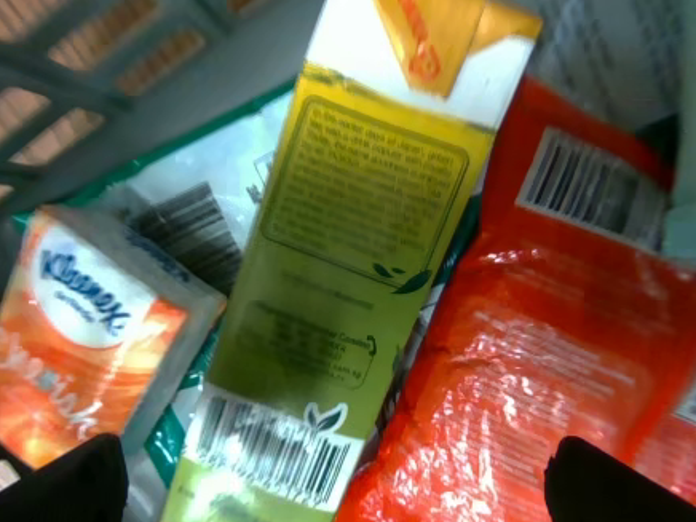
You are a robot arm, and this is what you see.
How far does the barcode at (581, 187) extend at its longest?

3.1 centimetres

